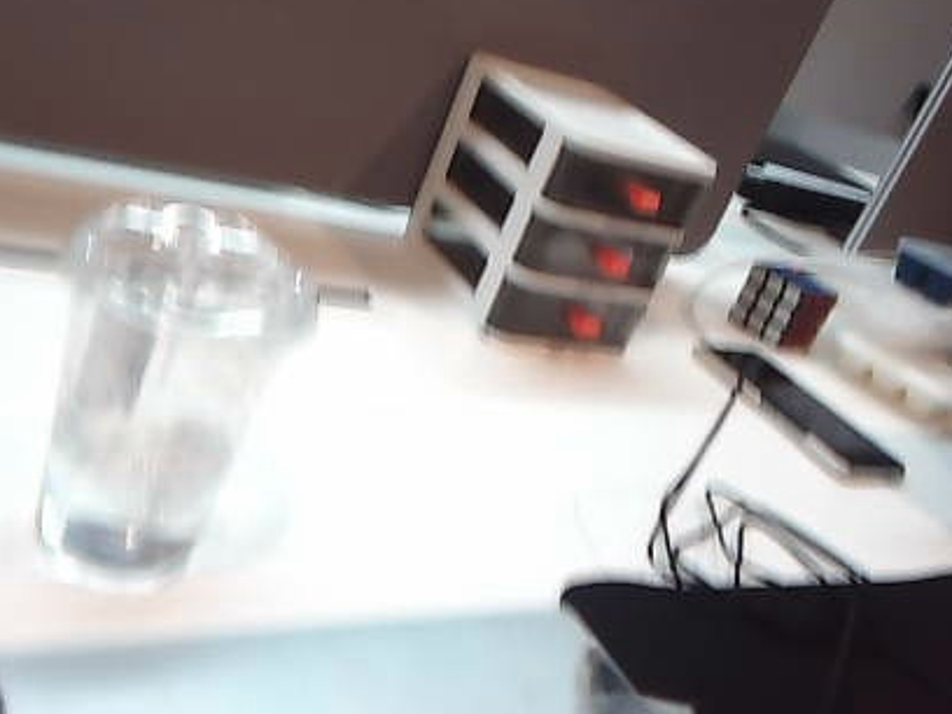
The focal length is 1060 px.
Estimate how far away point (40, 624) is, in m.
0.378
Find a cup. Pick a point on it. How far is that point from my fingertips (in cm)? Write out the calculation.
Where the fingertips would meet: pixel (285, 693), depth: about 9.5 cm
Cup: pixel (190, 306), depth: about 36.3 cm
Forward = object depth - fingertip depth = 36.3 - 9.5 = 26.8 cm
Right of the fingertips: about -5.9 cm
Down from the fingertips: about -2.5 cm
Total distance = sqrt(forward^2 + right^2 + down^2) = sqrt(26.8^2 + (-5.9)^2 + (-2.5)^2) = 27.6 cm
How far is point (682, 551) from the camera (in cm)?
57.3
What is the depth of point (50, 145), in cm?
71.1
